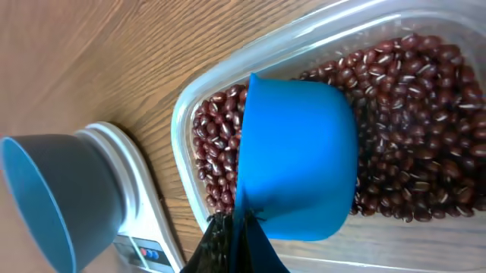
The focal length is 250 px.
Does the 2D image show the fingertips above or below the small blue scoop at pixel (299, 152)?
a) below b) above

a

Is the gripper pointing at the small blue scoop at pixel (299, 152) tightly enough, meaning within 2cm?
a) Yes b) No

b

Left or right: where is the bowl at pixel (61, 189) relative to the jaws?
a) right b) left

b

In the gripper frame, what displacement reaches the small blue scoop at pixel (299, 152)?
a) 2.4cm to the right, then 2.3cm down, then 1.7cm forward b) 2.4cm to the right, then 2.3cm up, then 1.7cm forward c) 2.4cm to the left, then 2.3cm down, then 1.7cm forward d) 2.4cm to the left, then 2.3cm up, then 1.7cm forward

b

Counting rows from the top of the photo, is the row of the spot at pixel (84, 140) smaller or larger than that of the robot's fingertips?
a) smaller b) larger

a

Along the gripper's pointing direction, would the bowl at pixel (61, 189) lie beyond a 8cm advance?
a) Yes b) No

a

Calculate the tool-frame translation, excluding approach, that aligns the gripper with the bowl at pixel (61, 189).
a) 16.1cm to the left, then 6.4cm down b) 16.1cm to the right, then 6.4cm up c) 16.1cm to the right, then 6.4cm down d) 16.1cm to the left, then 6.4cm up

a

